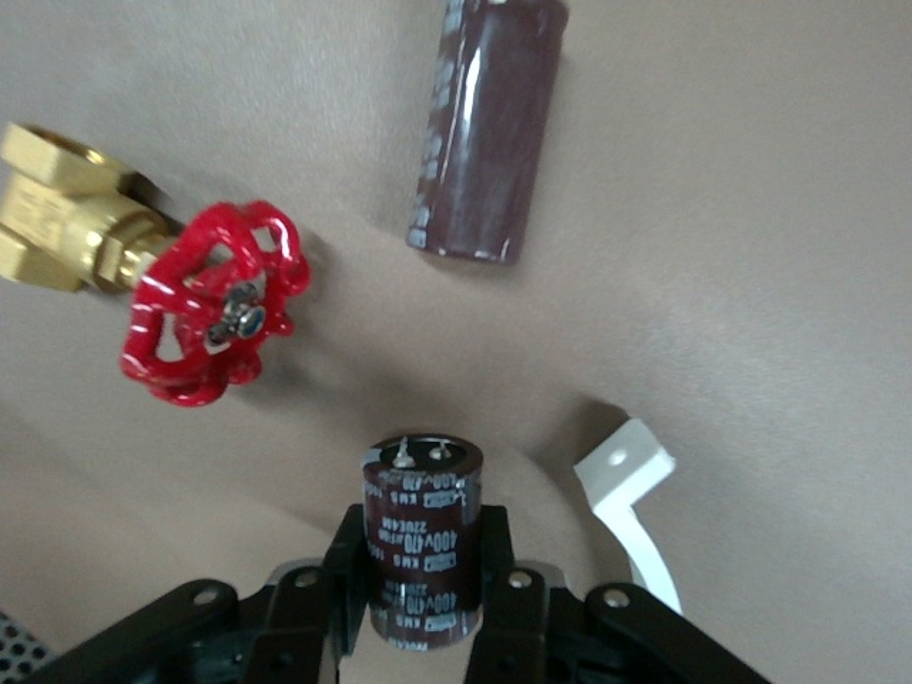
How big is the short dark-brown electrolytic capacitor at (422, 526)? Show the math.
Real span: about 5.5 cm
Opposite edges: (422, 433), (422, 650)
Span in pixels = 650 - 433 = 217 px
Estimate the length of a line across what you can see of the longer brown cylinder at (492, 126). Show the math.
Real span: about 2.7 cm
Opposite edges: (429, 116), (543, 135)
Span in pixels = sqrt((543 - 429)^2 + (135 - 116)^2) = 116 px
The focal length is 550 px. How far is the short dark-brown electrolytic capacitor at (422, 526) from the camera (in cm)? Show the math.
Depth = focal length * real span / span in pixels = 550 * 5.5 / 217 = 13.9 cm
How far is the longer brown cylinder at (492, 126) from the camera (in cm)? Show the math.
Depth = focal length * real span / span in pixels = 550 * 2.7 / 116 = 12.8 cm
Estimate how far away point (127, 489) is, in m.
0.165
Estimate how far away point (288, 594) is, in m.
0.113
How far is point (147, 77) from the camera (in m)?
0.141
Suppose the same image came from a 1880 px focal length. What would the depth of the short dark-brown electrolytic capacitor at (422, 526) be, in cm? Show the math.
Depth = focal length * real span / span in pixels = 1880 * 5.5 / 217 = 47.6 cm
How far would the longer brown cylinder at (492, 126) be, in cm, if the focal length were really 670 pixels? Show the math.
Depth = focal length * real span / span in pixels = 670 * 2.7 / 116 = 15.6 cm
